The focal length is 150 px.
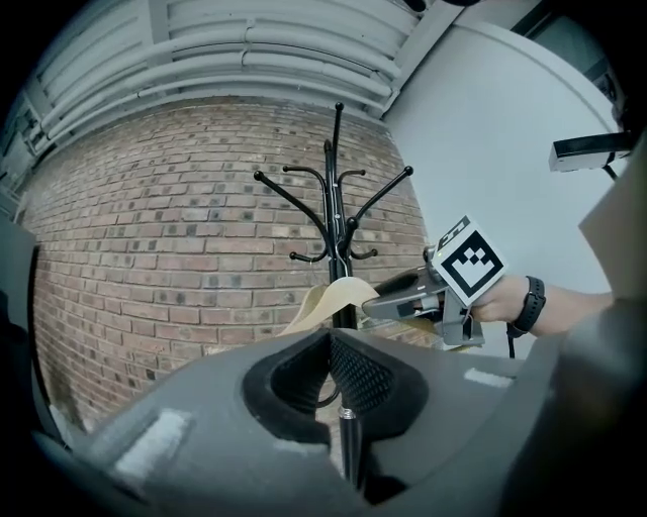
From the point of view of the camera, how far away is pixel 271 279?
470 millimetres

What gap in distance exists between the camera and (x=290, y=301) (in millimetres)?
473

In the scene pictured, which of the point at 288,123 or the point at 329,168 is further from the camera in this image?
the point at 288,123

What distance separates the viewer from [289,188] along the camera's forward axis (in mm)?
567

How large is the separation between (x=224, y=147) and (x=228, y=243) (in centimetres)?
46.4

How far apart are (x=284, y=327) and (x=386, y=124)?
158.9 cm

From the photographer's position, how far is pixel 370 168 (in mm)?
755

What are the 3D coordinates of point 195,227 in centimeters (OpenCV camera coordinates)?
(-43.8, -9.8, 42.1)

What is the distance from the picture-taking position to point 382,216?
2.255ft

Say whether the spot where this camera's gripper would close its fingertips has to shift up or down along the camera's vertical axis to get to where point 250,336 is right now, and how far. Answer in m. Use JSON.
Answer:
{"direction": "down", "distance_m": 0.192}

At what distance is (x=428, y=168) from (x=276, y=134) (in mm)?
869

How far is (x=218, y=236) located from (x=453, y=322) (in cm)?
60.6

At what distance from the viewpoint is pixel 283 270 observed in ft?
1.60

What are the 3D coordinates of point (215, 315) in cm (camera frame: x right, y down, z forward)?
(-33.1, 17.9, 38.9)

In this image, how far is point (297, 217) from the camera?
549 mm

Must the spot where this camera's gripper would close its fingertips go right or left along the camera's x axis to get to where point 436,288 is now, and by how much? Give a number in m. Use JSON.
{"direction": "right", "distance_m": 0.120}

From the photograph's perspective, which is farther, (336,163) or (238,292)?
(238,292)

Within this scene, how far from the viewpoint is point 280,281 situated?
47.8 cm

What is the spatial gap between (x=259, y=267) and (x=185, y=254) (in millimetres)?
255

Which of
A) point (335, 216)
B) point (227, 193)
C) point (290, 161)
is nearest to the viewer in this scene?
point (335, 216)

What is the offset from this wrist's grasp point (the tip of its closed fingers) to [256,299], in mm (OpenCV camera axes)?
(-222, 80, 331)

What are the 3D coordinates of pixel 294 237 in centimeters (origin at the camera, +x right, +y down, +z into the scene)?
(-10.7, -6.7, 52.7)

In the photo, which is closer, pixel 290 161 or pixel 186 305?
pixel 186 305

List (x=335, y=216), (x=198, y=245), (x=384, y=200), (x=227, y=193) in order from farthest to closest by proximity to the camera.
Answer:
(x=384, y=200) → (x=227, y=193) → (x=198, y=245) → (x=335, y=216)

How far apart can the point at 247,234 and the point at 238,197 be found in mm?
155

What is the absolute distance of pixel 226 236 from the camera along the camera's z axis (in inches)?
17.83

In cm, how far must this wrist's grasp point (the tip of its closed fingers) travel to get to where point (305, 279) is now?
40.3
